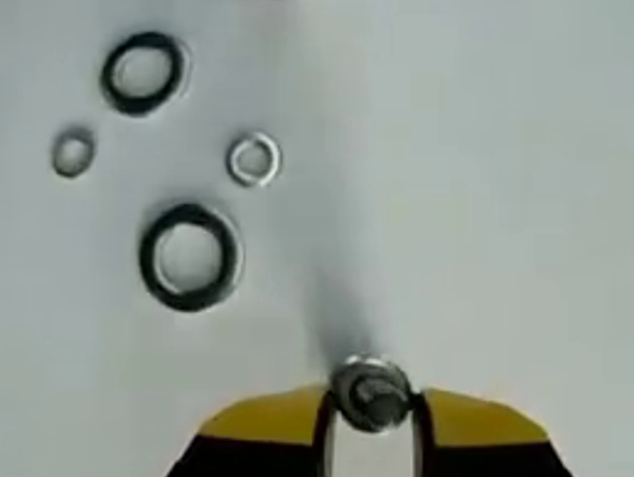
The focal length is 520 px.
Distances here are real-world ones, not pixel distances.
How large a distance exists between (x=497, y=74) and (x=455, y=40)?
0.021m

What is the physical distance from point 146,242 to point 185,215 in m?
0.016

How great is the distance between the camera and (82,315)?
161mm

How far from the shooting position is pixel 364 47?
18.3 cm

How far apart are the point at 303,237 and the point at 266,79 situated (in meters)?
0.059

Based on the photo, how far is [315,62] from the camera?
18.1 centimetres

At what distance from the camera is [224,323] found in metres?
0.161

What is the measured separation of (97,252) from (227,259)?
0.046 metres

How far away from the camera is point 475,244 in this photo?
168 mm

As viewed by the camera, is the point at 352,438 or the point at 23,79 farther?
the point at 23,79

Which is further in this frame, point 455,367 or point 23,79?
point 23,79

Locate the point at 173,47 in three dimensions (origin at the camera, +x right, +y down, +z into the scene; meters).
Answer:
(-0.055, -0.070, 0.181)

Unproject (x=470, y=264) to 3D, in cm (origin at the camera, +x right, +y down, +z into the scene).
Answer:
(5.0, 0.9, 16.6)

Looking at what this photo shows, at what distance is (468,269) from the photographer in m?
0.166

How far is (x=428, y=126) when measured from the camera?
0.580ft

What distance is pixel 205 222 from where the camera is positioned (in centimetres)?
16.7
